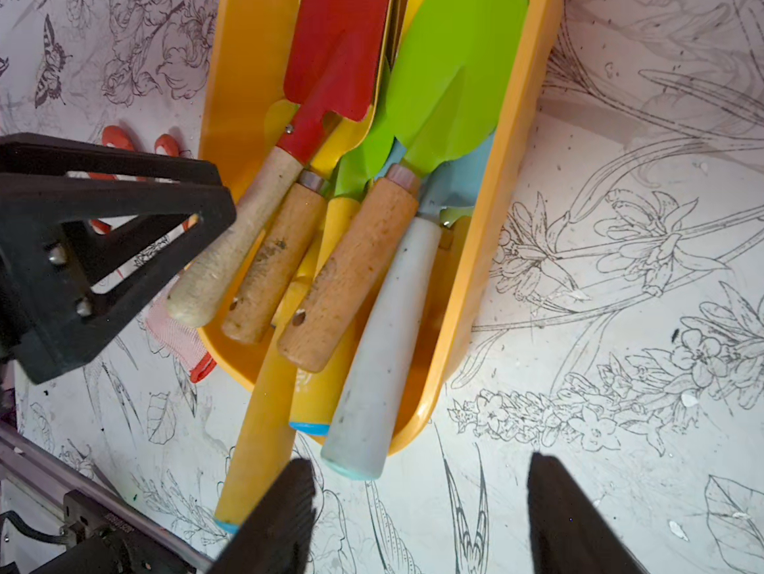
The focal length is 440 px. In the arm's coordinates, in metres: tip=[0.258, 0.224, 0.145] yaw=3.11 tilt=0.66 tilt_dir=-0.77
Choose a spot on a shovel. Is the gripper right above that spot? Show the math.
Shovel: at (452, 72)
Where the gripper would land: (565, 335)
Offset right in the image ≈ -0.046 m
Offset up in the image ≈ 0.115 m
Image right, in the arm's axes = (cos(yaw), sin(yaw)) = (cos(3.11), sin(3.11)) = (-1.000, 0.032)
Image up, in the arm's axes = (-sin(yaw), cos(yaw)) = (-0.032, -1.000)
Move = offset right × image right + offset up × image up = -0.046 × (-1.000, 0.032) + 0.115 × (-0.032, -1.000) = (0.042, -0.116) m
Target = tip + move = (0.258, 0.224) + (0.042, -0.116) = (0.300, 0.108) m
Length of the move = √(0.042² + (-0.116)²) = 0.123 m
Lined up (within 0.02 m)? 0.123 ≥ 0.02, so no
